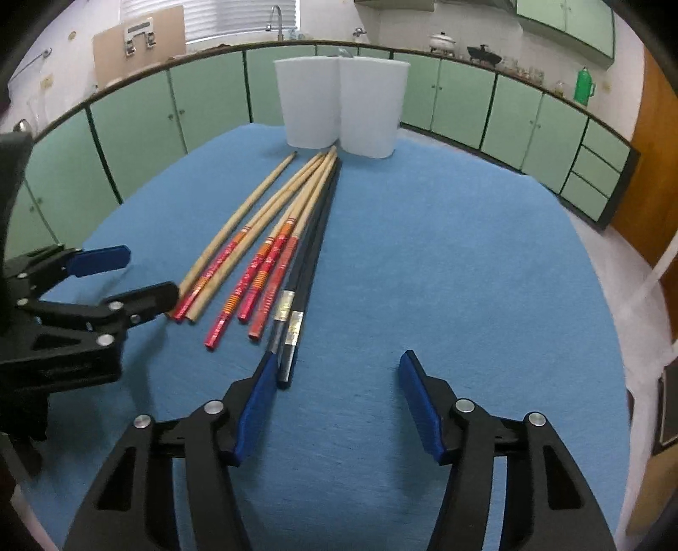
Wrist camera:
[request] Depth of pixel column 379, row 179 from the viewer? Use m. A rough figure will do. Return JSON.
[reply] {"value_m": 0.24}
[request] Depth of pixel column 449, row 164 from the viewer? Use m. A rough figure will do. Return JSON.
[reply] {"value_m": 0.28}
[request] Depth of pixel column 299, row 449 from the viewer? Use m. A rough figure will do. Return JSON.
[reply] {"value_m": 0.10}
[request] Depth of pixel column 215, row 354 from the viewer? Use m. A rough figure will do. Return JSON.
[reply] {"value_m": 0.13}
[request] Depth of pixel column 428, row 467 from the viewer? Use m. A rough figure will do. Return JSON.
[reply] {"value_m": 0.09}
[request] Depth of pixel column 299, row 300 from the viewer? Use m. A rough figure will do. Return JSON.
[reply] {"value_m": 0.14}
